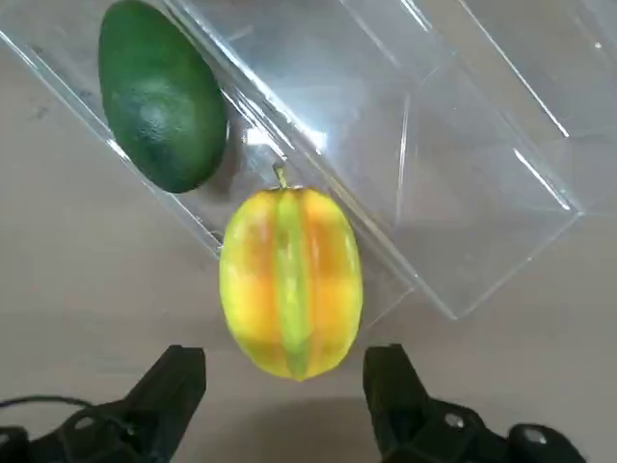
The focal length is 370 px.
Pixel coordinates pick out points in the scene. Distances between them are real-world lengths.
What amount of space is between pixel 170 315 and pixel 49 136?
0.146 metres

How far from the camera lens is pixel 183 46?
6.85 inches

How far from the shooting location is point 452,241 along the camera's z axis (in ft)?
0.866

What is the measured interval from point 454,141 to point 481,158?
2.3 centimetres

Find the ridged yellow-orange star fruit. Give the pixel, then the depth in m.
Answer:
(290, 282), 0.170 m

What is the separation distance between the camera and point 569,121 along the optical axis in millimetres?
254

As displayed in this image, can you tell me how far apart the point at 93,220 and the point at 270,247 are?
0.157 meters

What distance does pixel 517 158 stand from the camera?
256 millimetres

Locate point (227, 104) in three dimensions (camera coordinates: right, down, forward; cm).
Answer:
(-5.6, -8.7, 24.7)

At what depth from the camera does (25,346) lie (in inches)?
10.61

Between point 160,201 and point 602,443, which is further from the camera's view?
point 602,443

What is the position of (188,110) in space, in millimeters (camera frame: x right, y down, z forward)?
(-57, -58, 171)

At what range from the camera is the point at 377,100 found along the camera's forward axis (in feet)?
0.816

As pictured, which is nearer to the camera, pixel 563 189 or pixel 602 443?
pixel 563 189

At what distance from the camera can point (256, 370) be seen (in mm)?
275

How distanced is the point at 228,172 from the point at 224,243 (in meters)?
0.083

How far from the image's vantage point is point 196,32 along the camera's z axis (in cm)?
23.9

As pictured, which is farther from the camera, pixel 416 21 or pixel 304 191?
pixel 416 21
